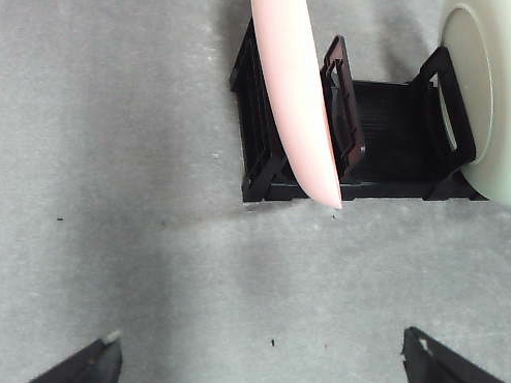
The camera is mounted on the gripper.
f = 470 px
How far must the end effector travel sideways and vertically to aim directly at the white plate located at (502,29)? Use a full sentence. In the wrist camera view, aligning the jaws with the white plate located at (502,29) takes a move of 14.8 centimetres right and 8.6 centimetres up.
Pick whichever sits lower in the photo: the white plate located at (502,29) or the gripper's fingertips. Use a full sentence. In the photo, the gripper's fingertips appear lower than the white plate located at (502,29).
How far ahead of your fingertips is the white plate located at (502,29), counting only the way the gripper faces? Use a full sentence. The white plate located at (502,29) lies ahead of the gripper tips, along the gripper axis, by 21.5 centimetres.
